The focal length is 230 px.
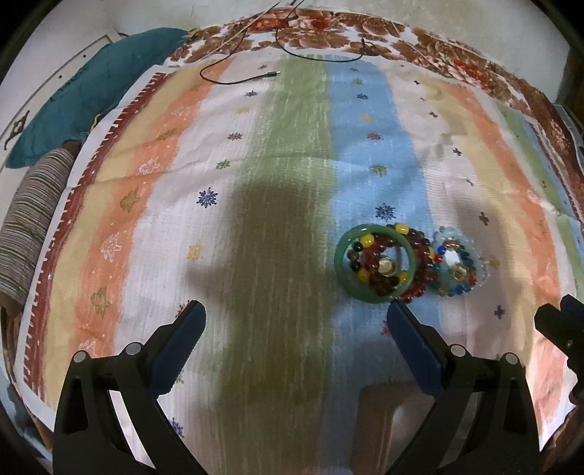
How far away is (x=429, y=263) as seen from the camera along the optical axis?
0.619ft

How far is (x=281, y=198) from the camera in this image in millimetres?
223

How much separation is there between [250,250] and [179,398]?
0.154m

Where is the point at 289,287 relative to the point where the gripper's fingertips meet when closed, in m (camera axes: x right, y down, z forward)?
(-0.005, 0.004, 0.057)

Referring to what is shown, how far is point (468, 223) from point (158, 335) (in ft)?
0.973

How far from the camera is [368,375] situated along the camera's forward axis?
0.513ft

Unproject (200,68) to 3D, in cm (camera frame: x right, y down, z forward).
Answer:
(-23.3, -42.5, 39.2)

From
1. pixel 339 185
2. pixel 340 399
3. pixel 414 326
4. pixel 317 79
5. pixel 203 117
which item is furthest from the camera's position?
pixel 317 79

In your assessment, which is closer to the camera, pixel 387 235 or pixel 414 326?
pixel 414 326

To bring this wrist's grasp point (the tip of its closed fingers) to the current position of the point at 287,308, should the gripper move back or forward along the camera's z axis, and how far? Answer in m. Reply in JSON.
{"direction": "forward", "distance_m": 0.049}

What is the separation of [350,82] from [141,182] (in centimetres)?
38.3

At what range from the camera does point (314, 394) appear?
0.148 meters

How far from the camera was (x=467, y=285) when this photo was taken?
0.173m

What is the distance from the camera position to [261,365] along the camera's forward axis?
0.158m

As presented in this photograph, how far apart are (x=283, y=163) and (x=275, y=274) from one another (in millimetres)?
127

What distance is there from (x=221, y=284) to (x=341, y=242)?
0.380 ft

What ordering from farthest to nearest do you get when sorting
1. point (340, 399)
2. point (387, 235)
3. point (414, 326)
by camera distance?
point (387, 235), point (340, 399), point (414, 326)

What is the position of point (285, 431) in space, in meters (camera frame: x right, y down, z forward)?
(-0.009, 0.153, 0.132)

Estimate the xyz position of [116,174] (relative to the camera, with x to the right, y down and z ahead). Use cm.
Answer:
(-28.3, -10.6, 25.9)

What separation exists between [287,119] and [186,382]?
1.087ft

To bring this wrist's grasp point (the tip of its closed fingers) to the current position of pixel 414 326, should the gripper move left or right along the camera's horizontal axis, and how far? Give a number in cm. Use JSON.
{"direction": "right", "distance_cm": 5.1}

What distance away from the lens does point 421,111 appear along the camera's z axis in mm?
302

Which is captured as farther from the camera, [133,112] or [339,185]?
[133,112]

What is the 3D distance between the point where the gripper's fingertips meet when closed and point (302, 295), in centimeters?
5.6

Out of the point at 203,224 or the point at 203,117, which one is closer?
the point at 203,224

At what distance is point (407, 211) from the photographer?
21.7 centimetres

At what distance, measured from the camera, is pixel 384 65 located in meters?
0.376
